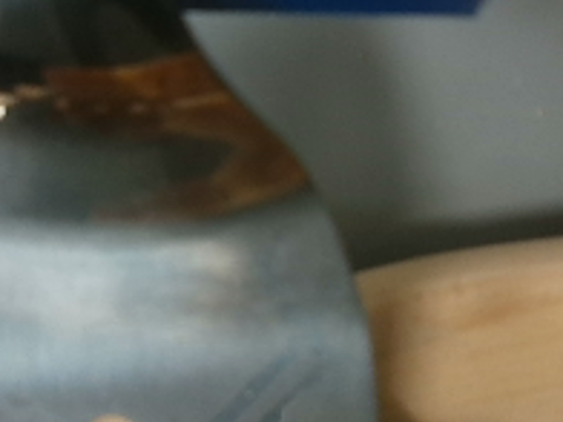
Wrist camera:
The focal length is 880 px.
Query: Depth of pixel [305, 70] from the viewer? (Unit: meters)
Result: 0.112 m
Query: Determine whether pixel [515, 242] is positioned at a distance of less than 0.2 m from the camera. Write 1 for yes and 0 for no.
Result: 1
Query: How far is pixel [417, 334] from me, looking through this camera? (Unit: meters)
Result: 0.104 m
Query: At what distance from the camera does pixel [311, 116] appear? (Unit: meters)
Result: 0.113 m
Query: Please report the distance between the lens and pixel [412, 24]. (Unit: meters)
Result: 0.111 m
